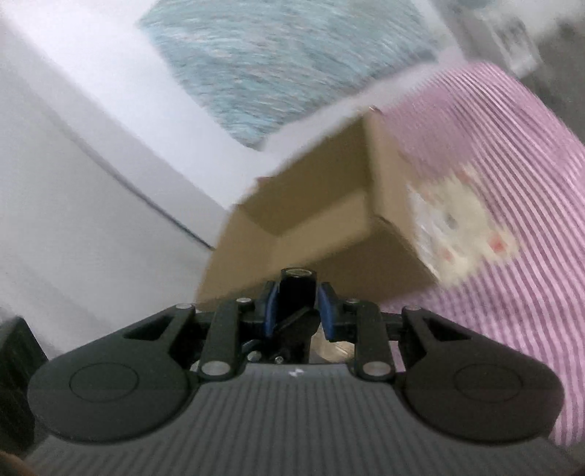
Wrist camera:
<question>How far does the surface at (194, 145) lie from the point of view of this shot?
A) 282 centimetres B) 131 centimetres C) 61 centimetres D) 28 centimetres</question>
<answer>B) 131 centimetres</answer>
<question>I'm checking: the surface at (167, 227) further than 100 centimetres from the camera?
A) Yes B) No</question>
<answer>A) Yes</answer>
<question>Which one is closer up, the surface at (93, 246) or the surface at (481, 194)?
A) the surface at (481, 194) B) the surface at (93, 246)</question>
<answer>A) the surface at (481, 194)</answer>
